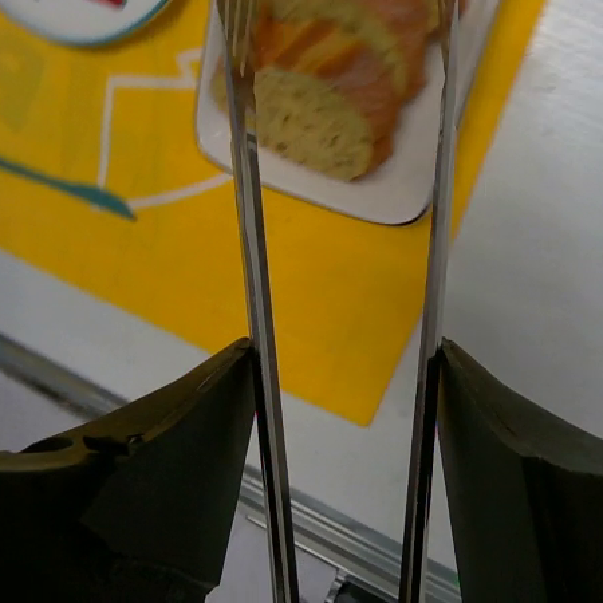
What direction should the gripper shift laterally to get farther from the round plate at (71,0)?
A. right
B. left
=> A
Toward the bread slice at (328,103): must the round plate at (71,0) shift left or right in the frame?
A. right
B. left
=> A
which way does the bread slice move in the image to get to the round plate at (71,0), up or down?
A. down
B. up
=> B
